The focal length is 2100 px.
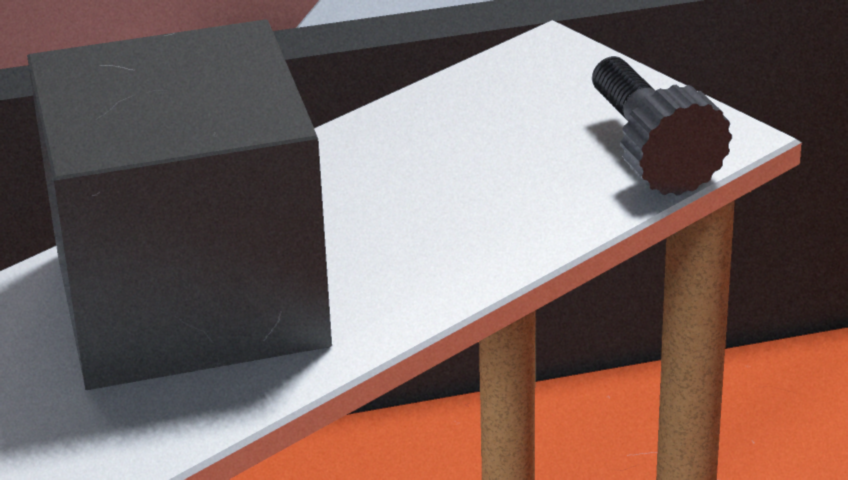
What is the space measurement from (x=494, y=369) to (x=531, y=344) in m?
0.013

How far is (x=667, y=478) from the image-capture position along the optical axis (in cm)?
54.3

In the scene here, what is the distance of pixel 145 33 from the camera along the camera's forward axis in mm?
2450

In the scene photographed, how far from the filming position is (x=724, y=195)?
1.614 feet

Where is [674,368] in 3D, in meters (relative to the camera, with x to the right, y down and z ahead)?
(0.062, 0.032, 0.523)

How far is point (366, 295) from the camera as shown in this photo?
45.5 centimetres

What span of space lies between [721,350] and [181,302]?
15.7 cm

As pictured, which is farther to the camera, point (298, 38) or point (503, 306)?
point (298, 38)

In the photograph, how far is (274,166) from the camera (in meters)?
0.412

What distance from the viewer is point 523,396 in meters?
0.593

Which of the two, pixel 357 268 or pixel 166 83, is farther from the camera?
pixel 357 268

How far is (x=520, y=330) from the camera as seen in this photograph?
0.579m

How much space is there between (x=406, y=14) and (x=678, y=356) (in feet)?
0.680

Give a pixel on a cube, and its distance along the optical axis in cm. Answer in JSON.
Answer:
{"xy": [183, 202], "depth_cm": 41.1}

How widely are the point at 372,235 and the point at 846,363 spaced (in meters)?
0.331

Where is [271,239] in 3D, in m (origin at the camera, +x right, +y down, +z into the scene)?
(-0.031, 0.000, 0.421)

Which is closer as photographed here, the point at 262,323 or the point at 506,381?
the point at 262,323

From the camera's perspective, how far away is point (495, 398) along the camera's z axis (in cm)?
59.3
